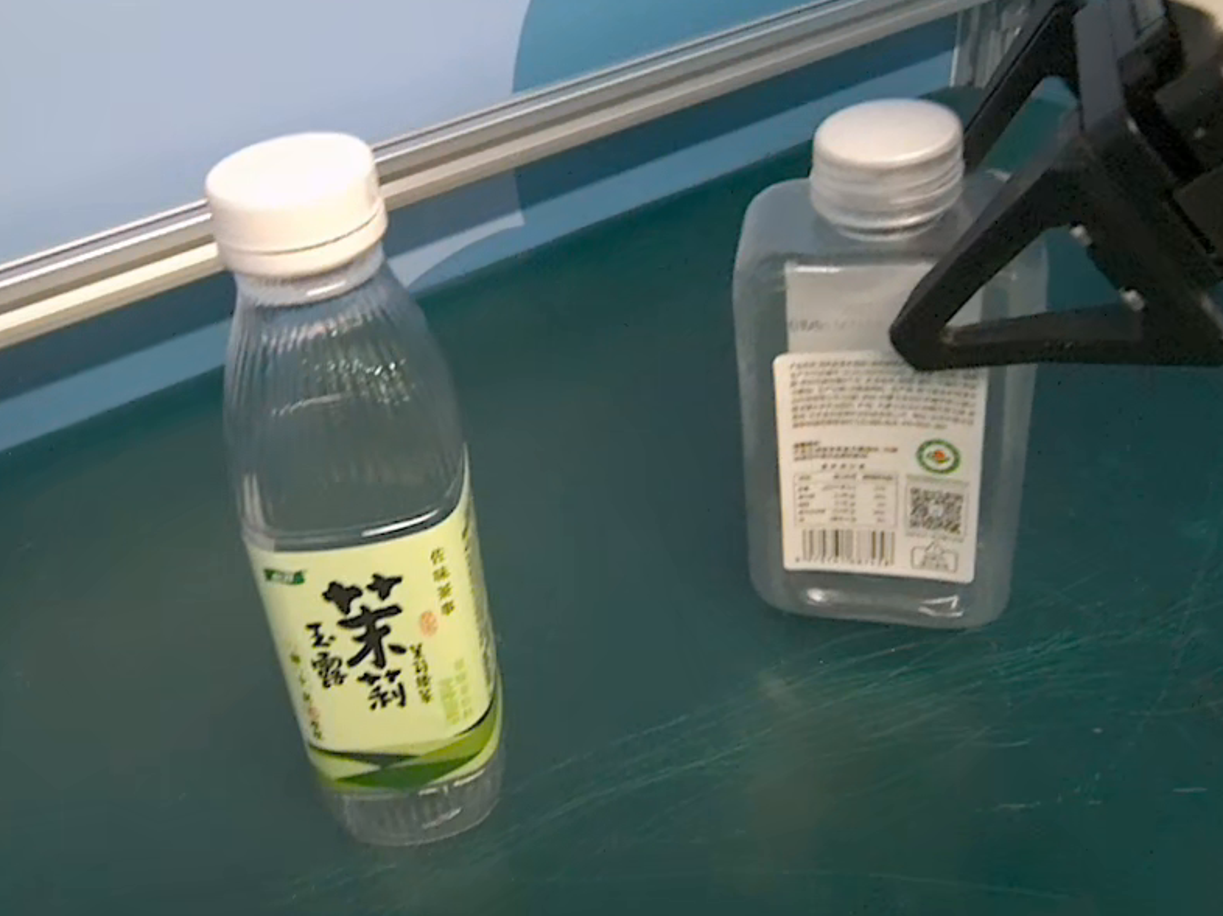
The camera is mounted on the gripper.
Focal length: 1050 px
Suppose the gripper picks items starting from the bottom of the frame and working up. Which of the white cap @ (296, 195) or the bottle @ (347, 448) does it pick second?
A. the white cap
B. the bottle
A
Which half of the photo would you search to find the white cap @ (296, 195), left or right?
A. right
B. left
B
Suppose the image is mirrored across its vertical midline. Is the white cap @ (296, 195) then right or left of centre?
A. left
B. right
B
